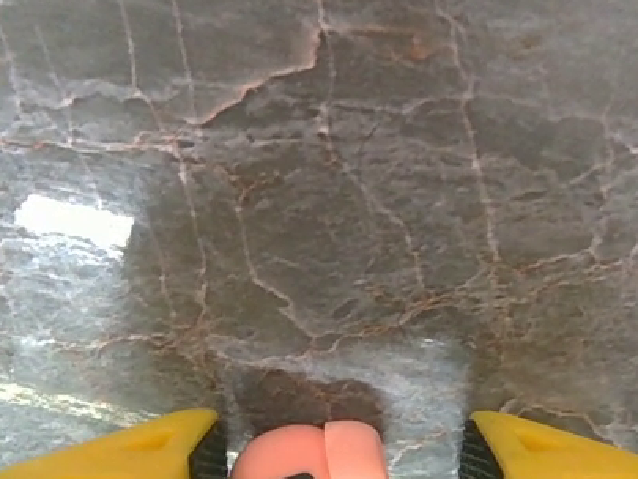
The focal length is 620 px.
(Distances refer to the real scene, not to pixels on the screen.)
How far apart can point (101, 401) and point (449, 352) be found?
0.053m

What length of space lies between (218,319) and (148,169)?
0.076ft

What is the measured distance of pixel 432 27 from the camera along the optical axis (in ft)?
0.218

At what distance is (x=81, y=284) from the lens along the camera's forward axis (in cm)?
8.7

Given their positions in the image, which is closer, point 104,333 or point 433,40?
point 433,40

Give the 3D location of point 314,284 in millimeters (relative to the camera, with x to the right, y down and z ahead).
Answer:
(-1, 6, 83)

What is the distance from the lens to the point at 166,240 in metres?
0.082

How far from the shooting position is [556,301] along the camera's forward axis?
0.081m

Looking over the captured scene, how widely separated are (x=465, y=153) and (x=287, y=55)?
0.079 ft

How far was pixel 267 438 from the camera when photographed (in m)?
0.088

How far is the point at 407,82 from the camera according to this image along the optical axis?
0.229 feet

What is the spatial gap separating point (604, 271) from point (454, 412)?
30mm

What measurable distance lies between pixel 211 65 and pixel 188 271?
0.093ft

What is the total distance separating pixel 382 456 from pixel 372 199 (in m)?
0.037

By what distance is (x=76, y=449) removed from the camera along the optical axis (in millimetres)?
78

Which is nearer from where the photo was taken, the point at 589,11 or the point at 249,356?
the point at 589,11

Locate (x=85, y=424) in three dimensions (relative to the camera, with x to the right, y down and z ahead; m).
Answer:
(-0.036, 0.029, 0.099)

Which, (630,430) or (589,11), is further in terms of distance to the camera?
(630,430)

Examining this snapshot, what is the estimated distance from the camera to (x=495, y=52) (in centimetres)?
6.7

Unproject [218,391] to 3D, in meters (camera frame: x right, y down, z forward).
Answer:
(-0.015, 0.023, 0.094)

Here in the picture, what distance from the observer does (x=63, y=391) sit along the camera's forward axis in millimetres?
96
